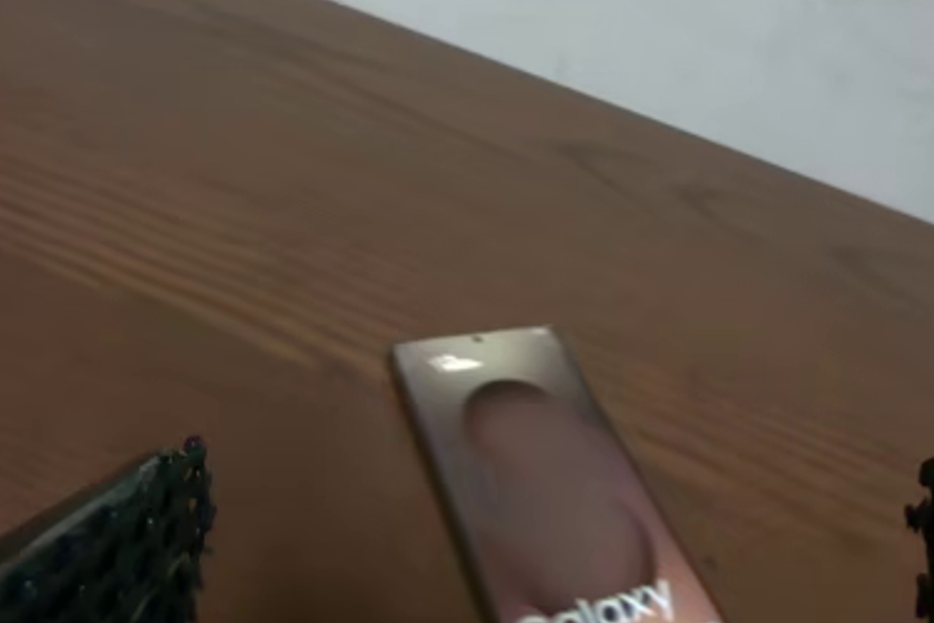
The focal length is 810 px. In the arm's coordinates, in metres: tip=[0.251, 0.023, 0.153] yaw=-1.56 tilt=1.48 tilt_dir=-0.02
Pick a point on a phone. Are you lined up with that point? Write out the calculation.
Phone: pixel (591, 589)
Where the gripper would land, going straight down: below the picture
Error right in the picture ≈ 0.057 m
Error up in the picture ≈ 0.098 m
Picture right, in the arm's axes = (cos(yaw), sin(yaw)) = (cos(-1.56), sin(-1.56)) = (0.011, -1.000)
Picture up, in the arm's axes = (-sin(yaw), cos(yaw)) = (1.000, 0.011)
Move = error right × picture right + error up × picture up = 0.057 × (0.011, -1.000) + 0.098 × (1.000, 0.011) = (0.099, -0.056) m
New position = tip + move = (0.251, 0.023) + (0.099, -0.056) = (0.350, -0.033) m
Distance to move = √(0.099² + (-0.056)²) = 0.114 m
Lined up (within 0.02 m)? 0.114 ≥ 0.02, so no
